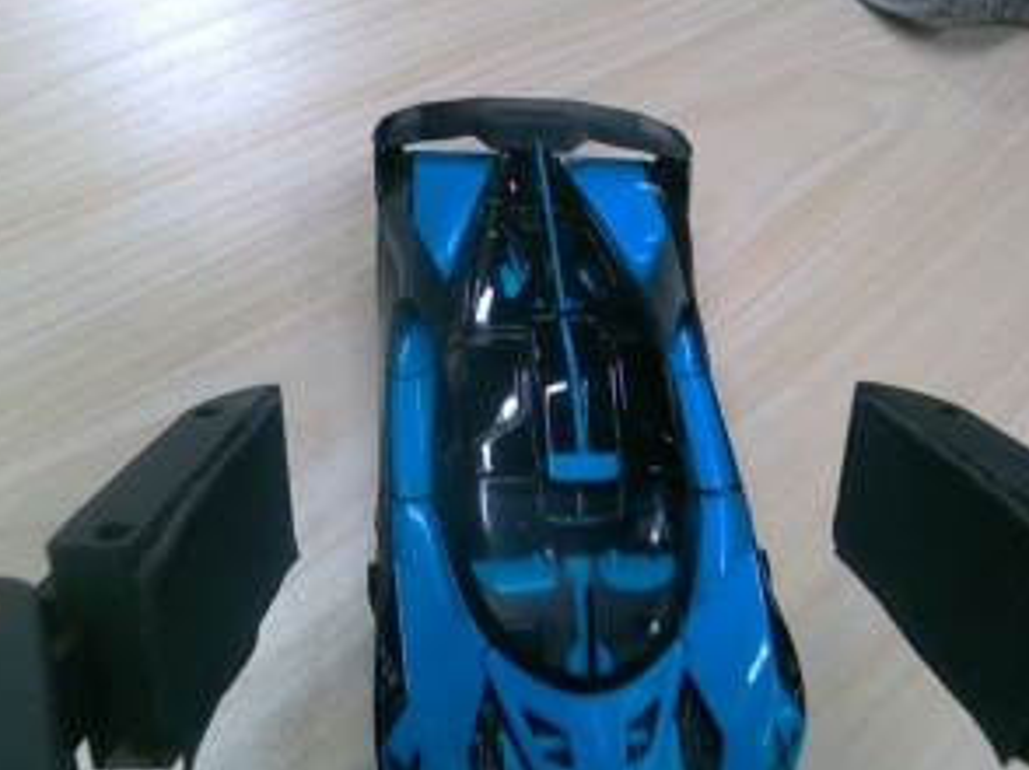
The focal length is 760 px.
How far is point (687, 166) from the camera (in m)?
0.17
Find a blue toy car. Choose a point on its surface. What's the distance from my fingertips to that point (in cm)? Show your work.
Where the fingertips would meet: at (555, 432), depth ≈ 11.4 cm
Blue toy car: at (589, 670), depth ≈ 11.5 cm
Forward = object depth − fingertip depth = 11.5 − 11.4 = 0.1 cm
Right of the fingertips ≈ 0.5 cm
Down from the fingertips ≈ 3.6 cm
Distance = √(forward² + right² + down²) = √(0.1² + 0.5² + 3.6²) = 3.6 cm
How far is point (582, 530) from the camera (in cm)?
12.3
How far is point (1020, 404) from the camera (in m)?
0.18
